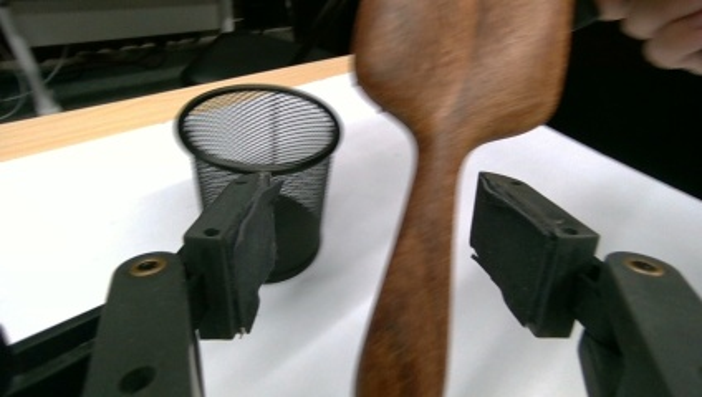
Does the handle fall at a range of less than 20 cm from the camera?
yes
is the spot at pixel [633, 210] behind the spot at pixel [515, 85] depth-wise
yes
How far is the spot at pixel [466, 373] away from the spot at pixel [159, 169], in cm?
28.0
